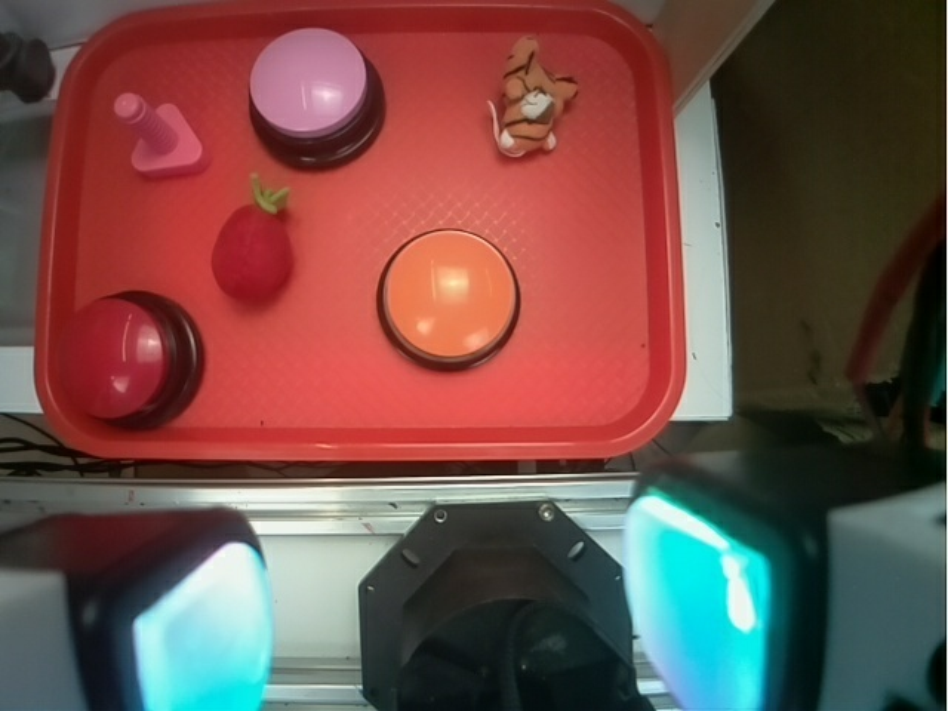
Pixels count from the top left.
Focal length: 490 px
Check which of the tray @ column 624, row 222 and the orange button @ column 448, row 296 is farther from the camera.
Answer:
tray
check: width of the orange button @ column 448, row 296 < 10 cm?
Answer:
Yes.
Judging from the image, how far is the tray @ column 624, row 222 from the orange button @ column 448, row 296? Give it in centimeters.
Answer:
14
